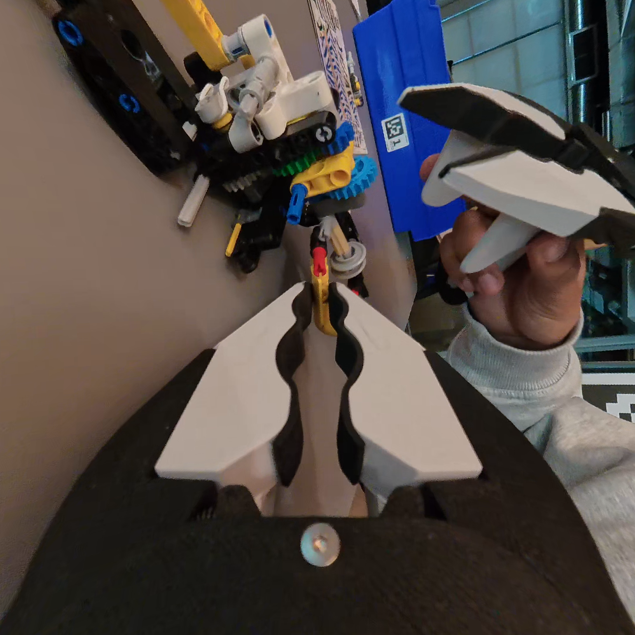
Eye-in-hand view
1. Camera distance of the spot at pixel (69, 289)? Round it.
8 cm
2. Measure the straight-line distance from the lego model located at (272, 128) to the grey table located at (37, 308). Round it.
8 cm
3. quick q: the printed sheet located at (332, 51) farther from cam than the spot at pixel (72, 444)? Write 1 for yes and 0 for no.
1
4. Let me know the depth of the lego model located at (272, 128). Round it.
10 cm
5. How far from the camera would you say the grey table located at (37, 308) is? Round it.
8 cm
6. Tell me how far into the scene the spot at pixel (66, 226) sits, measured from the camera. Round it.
8 cm
